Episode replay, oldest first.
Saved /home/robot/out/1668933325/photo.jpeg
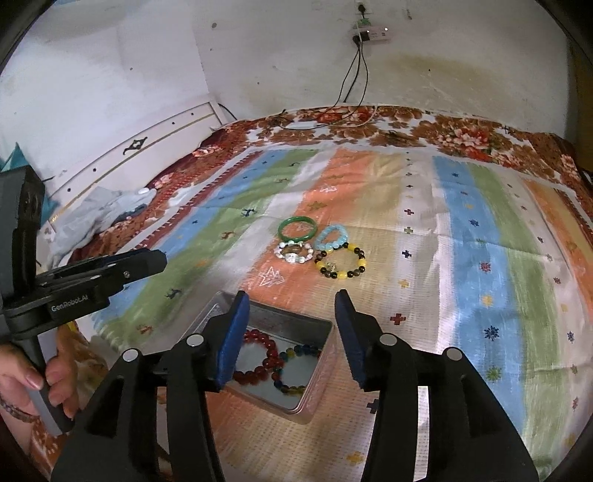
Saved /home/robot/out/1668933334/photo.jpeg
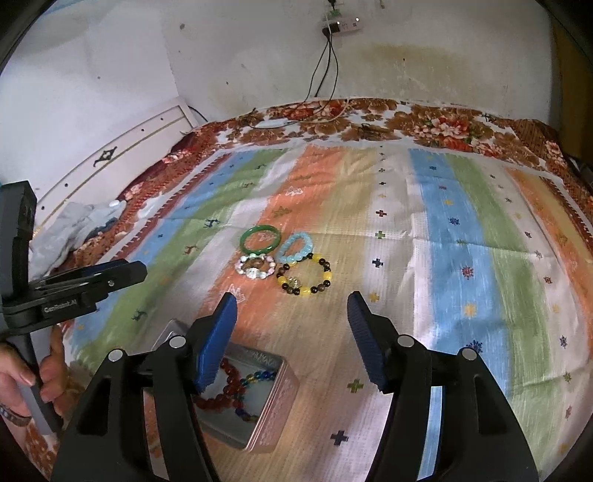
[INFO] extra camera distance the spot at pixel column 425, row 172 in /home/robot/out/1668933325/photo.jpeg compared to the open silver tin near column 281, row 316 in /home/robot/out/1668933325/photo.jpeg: 29 centimeters
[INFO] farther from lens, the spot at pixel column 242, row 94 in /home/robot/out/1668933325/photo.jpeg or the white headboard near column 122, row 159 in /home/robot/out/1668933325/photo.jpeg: The spot at pixel column 242, row 94 in /home/robot/out/1668933325/photo.jpeg
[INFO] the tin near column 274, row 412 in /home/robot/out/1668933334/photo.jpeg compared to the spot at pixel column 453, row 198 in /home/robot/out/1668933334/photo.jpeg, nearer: The tin near column 274, row 412 in /home/robot/out/1668933334/photo.jpeg
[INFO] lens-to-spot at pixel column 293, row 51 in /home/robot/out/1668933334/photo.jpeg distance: 77 centimeters
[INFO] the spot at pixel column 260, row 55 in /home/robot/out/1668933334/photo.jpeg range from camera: 81 centimeters
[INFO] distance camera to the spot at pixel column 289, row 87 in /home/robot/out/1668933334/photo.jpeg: 91 centimeters
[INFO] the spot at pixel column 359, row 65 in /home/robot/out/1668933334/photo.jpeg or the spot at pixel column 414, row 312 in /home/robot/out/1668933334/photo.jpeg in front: The spot at pixel column 414, row 312 in /home/robot/out/1668933334/photo.jpeg
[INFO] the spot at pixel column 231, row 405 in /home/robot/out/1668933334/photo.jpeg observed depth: 19 centimeters
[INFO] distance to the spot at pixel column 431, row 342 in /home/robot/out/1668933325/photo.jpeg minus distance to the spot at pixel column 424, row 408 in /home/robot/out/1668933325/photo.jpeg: 5 centimeters
